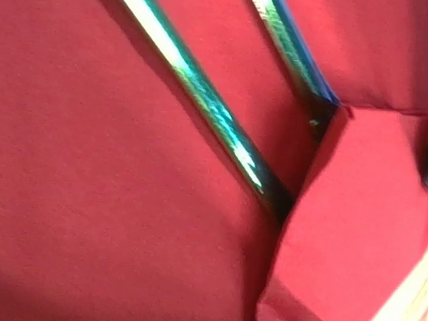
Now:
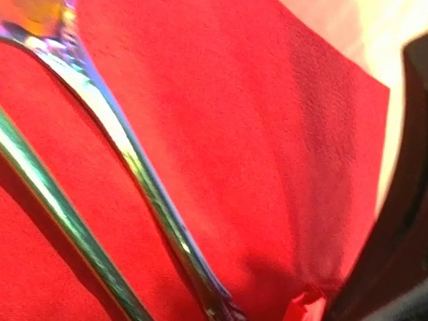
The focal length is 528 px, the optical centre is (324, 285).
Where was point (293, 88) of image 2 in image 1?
out of view
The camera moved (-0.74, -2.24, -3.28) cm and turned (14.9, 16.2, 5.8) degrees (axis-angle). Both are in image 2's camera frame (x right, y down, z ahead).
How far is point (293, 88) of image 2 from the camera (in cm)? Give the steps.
In image 1: out of view, so can't triangulate
Depth by eye ≈ 16.7 cm
